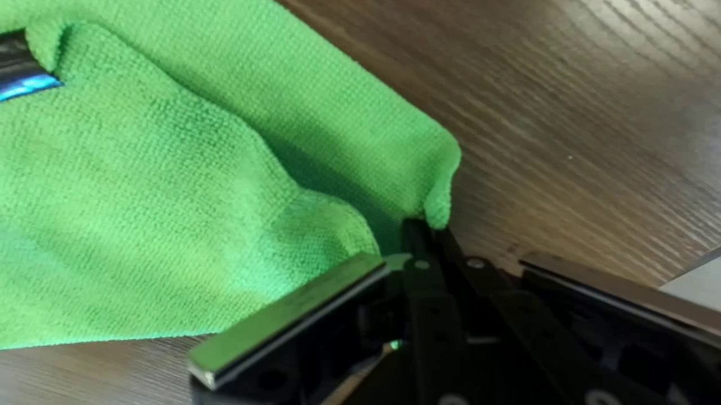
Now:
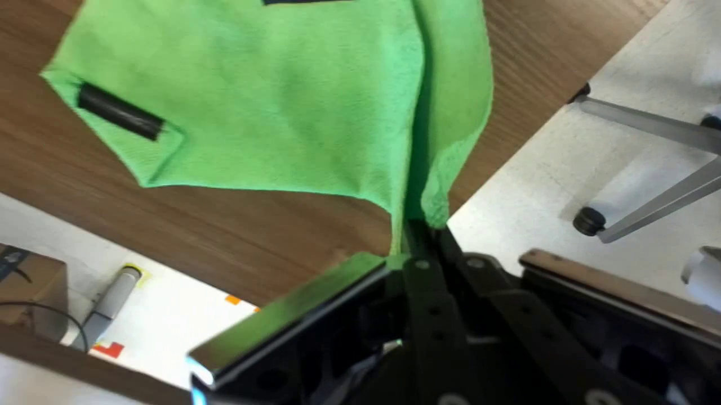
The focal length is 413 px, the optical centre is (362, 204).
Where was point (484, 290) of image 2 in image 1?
on the gripper
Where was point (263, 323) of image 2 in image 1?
on the gripper
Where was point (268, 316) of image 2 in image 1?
on the gripper
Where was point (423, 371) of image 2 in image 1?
on the gripper
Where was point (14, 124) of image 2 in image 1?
out of view
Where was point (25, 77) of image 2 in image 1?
out of view
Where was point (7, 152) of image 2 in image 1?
out of view
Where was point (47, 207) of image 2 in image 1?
out of view
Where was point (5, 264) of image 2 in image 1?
out of view
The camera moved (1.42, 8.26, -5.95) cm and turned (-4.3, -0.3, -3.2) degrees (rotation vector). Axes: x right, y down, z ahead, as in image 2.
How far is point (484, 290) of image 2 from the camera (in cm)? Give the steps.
In image 1: it moves with the camera, so can't triangulate
Estimated depth ≈ 11.2 cm
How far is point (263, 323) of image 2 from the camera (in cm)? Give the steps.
In image 1: it moves with the camera, so can't triangulate
Estimated depth ≈ 9.6 cm
